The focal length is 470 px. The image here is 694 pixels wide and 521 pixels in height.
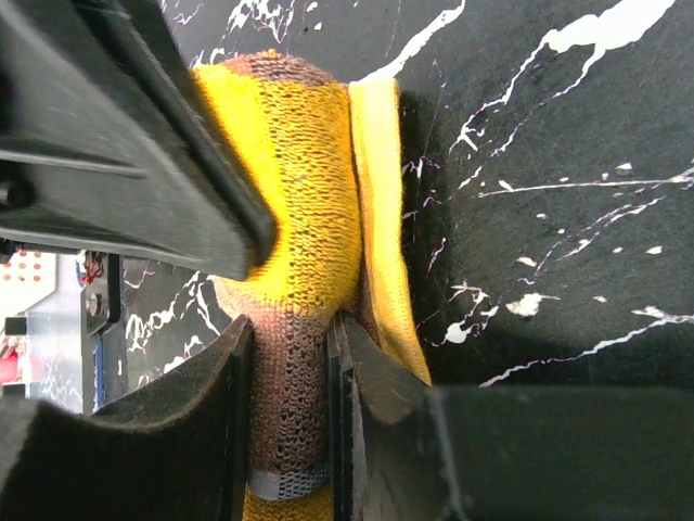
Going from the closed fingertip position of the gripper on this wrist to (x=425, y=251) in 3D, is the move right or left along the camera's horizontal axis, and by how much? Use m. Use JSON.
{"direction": "right", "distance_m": 0.041}

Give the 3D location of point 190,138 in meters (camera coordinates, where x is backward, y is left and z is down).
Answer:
(-0.120, 0.041, -0.032)

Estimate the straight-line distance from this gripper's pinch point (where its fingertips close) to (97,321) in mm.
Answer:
316

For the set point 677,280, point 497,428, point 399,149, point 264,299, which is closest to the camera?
point 497,428

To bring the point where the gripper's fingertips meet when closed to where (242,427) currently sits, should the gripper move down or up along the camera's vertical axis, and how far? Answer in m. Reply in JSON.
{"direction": "down", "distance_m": 0.020}

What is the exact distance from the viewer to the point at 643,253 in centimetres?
10.3

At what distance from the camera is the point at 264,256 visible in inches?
4.78

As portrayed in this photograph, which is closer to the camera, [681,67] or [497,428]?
[497,428]

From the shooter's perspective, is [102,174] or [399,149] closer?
[102,174]

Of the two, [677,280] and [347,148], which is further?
[347,148]

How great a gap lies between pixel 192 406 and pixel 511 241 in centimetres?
9.1

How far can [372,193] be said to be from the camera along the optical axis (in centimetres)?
13.8

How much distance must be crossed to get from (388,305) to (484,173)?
0.045 m

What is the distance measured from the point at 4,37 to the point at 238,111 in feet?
0.188

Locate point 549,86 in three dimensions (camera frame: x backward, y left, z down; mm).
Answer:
(-121, -51, -44)

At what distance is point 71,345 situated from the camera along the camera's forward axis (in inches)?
18.87

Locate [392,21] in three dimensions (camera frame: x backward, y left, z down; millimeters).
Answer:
(-164, -15, -83)

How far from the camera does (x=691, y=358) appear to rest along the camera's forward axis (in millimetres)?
96

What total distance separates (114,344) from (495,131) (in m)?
0.343

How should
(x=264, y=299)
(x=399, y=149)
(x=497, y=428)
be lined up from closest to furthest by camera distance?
(x=497, y=428) → (x=264, y=299) → (x=399, y=149)

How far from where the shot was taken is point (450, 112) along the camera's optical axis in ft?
0.469

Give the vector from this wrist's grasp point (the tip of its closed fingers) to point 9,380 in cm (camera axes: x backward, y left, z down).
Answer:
(-61.6, 56.2, 18.7)

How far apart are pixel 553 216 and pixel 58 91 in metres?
0.125

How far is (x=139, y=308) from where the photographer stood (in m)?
0.328

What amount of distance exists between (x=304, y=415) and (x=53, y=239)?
8.4 cm

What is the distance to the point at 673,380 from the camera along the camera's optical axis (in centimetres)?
9.8

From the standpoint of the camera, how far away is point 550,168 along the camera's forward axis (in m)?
0.120
